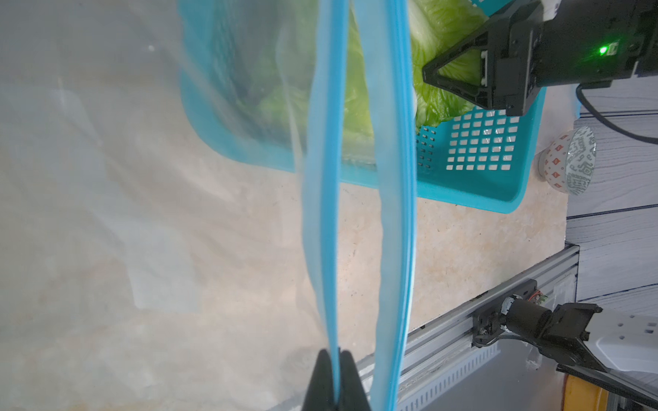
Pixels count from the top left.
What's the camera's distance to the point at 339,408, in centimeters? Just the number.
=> 6.4
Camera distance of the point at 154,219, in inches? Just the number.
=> 8.4
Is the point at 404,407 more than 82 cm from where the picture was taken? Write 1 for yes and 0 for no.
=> 0
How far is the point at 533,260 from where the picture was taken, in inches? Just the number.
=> 20.8
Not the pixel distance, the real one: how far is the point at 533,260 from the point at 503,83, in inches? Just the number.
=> 18.9
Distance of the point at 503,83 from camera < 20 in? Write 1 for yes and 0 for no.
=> 1
